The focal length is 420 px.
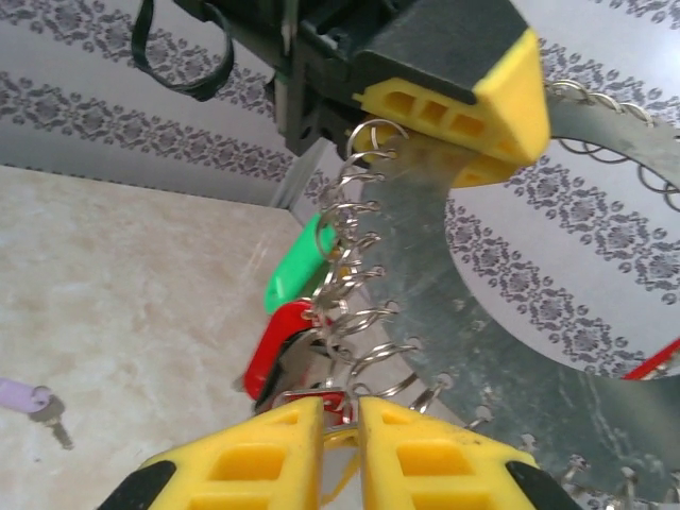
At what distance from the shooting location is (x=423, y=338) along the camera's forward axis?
0.110 meters

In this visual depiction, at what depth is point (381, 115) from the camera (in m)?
0.140

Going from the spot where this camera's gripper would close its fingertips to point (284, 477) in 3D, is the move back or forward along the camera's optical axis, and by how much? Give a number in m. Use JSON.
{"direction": "back", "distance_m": 0.033}

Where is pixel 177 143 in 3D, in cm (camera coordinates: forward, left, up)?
(75.4, 29.4, 20.9)

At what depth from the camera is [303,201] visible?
0.958m

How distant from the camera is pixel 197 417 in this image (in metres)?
0.408

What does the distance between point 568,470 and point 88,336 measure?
0.446 meters

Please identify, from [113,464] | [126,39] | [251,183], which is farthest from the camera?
[251,183]

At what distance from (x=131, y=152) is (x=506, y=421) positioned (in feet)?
2.510

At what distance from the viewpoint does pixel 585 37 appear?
1.821 feet

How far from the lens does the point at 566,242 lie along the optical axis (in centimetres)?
59.9

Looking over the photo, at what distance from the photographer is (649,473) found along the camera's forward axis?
3.75 inches

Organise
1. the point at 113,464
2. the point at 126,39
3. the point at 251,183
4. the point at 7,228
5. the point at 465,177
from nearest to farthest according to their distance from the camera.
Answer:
the point at 465,177 → the point at 113,464 → the point at 7,228 → the point at 126,39 → the point at 251,183

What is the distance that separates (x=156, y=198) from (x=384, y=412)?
2.307 ft

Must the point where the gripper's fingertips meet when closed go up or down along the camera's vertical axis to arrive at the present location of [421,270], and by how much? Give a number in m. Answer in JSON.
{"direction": "up", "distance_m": 0.032}

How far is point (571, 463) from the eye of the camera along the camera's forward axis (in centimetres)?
9.6

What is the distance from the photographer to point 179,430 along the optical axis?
388 mm

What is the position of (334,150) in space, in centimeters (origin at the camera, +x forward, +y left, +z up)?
(90.5, 1.3, 23.6)

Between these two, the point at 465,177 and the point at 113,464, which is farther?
the point at 113,464

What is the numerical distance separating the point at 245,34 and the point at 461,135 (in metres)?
0.086

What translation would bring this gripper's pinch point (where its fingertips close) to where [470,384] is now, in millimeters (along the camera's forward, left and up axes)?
(11, -32, 4)

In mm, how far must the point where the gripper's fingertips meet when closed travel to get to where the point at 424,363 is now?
27

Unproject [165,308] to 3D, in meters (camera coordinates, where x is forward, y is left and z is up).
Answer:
(0.503, 0.211, -0.059)

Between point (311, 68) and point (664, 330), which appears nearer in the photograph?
point (311, 68)

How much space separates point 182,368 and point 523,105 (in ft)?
1.389

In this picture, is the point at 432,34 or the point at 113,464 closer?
the point at 432,34

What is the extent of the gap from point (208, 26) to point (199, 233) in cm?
32.7
